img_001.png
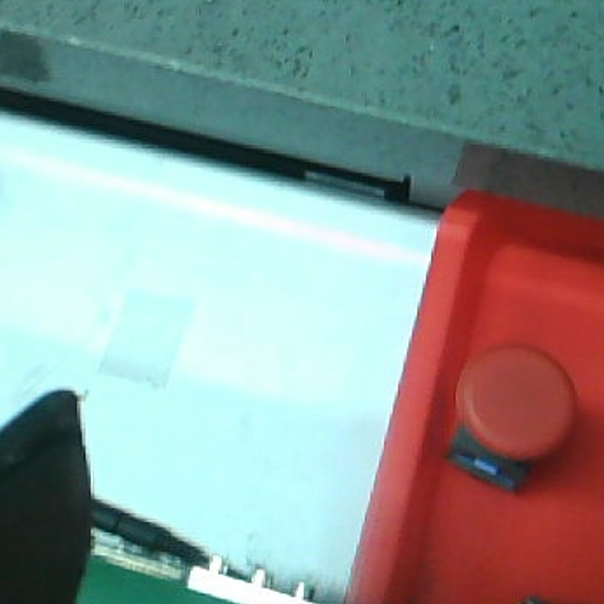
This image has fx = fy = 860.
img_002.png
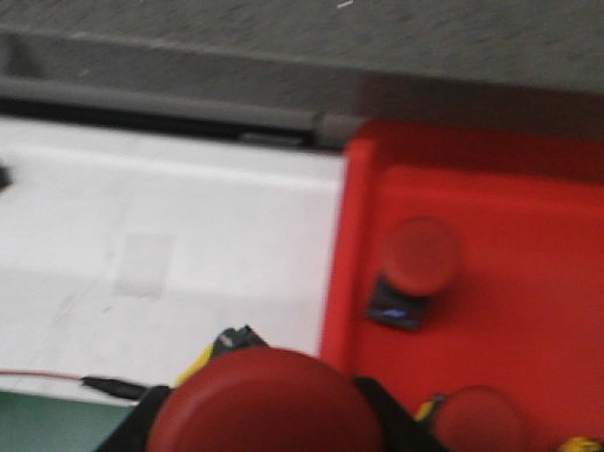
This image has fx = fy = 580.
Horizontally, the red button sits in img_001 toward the right.
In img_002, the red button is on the right.
